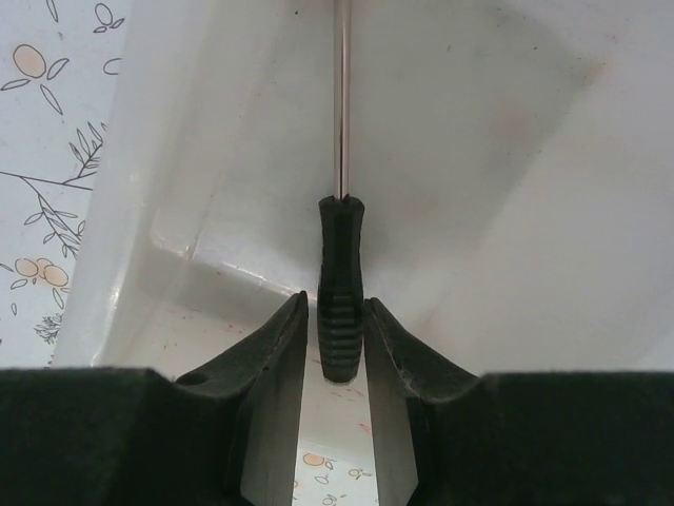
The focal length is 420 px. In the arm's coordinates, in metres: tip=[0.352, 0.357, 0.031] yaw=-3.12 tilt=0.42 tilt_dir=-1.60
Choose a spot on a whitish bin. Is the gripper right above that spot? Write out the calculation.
Whitish bin: at (506, 200)
Going straight down, the gripper lands at: (334, 304)
Offset right in the picture ~ 0.064 m
Offset up in the picture ~ 0.033 m
Picture right, in the arm's axes = (cos(yaw), sin(yaw)) = (cos(-3.12), sin(-3.12)) = (-1.000, -0.022)
Picture up, in the arm's axes = (-sin(yaw), cos(yaw)) = (0.022, -1.000)
Move = offset right * picture right + offset up * picture up = 0.064 * (-1.000, -0.022) + 0.033 * (0.022, -1.000) = (-0.063, -0.034) m
Target = tip + move = (0.352, 0.357) + (-0.063, -0.034) = (0.289, 0.323) m
Distance to move = sqrt((-0.063)**2 + (-0.034)**2) = 0.072 m
Lined up (within 0.02 m)? 0.072 >= 0.02, so no
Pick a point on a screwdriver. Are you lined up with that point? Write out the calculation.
Screwdriver: at (340, 276)
Going straight down, the gripper lands at: (334, 304)
Offset right in the picture ~ 0.002 m
Offset up in the picture ~ 0.013 m
Picture right, in the arm's axes = (cos(yaw), sin(yaw)) = (cos(-3.12), sin(-3.12)) = (-1.000, -0.022)
Picture up, in the arm's axes = (-sin(yaw), cos(yaw)) = (0.022, -1.000)
Move = offset right * picture right + offset up * picture up = 0.002 * (-1.000, -0.022) + 0.013 * (0.022, -1.000) = (-0.002, -0.013) m
Target = tip + move = (0.352, 0.357) + (-0.002, -0.013) = (0.350, 0.344) m
Distance to move = sqrt((-0.002)**2 + (-0.013)**2) = 0.013 m
Lined up (within 0.02 m)? 0.013 < 0.02, so yes
